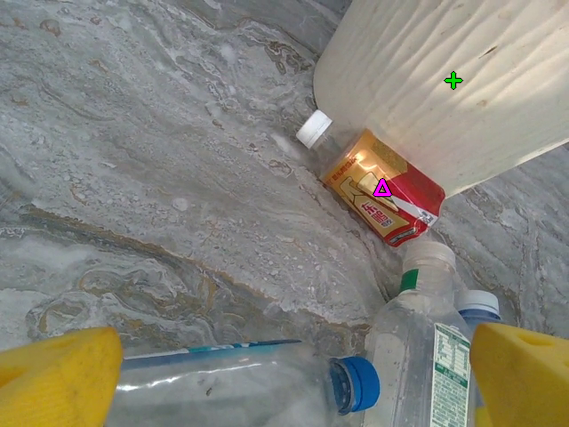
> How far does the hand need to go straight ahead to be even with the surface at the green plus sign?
7.5 inches forward.
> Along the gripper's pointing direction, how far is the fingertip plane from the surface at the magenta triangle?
Roughly 7.4 inches.
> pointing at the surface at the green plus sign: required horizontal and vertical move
4.4 inches to the right and 2.0 inches up, roughly.
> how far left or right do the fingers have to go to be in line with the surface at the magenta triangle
Around 2.8 inches to the right.
